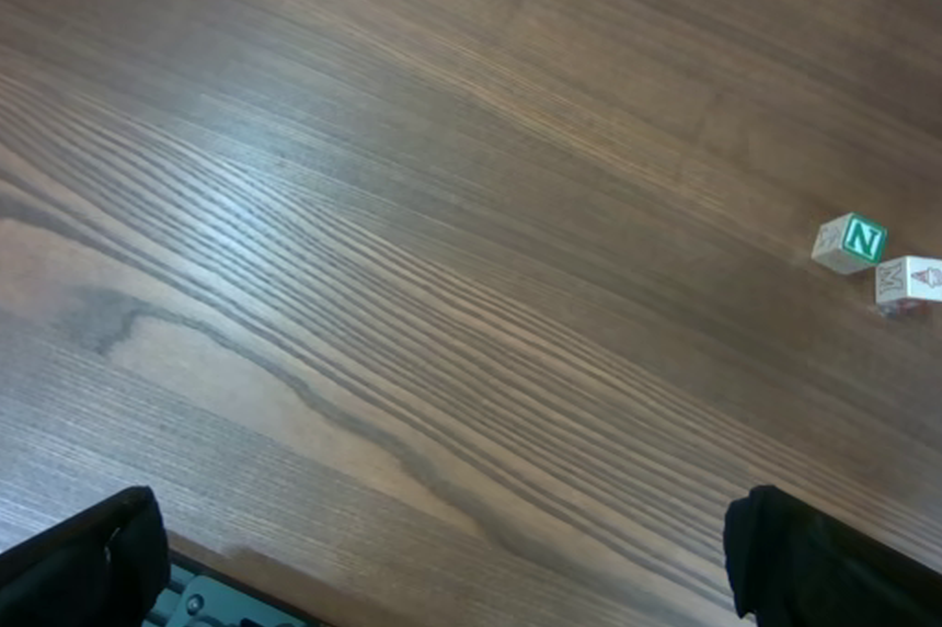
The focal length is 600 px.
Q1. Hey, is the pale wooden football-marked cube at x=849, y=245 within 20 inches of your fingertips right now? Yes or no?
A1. Yes.

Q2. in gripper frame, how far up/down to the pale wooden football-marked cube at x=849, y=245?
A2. 2.7 inches down.

